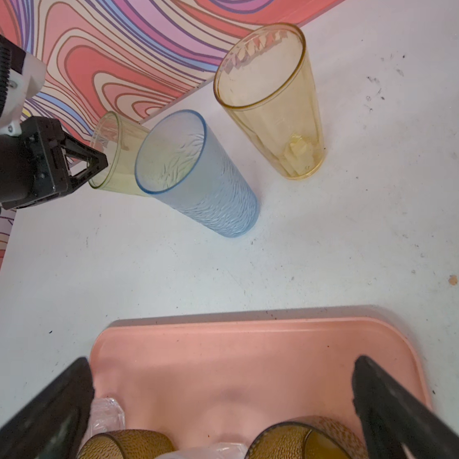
Along its own axes, the gripper should go toward the pink tray at (204, 384) by 0.4 in to the left and 7.8 in down.
For the fingertips to be even with the pink tray at (204, 384), the arm must advance 5.0 in.
